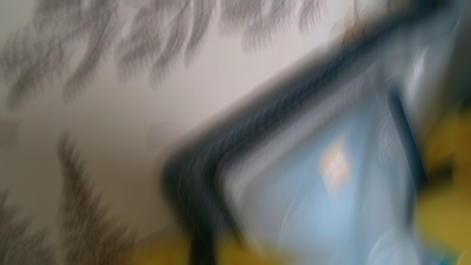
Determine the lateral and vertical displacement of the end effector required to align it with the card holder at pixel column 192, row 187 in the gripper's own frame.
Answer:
left by 0.3 cm; up by 2.1 cm
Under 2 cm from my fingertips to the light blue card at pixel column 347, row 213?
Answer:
nope
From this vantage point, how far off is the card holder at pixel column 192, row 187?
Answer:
~8.6 cm
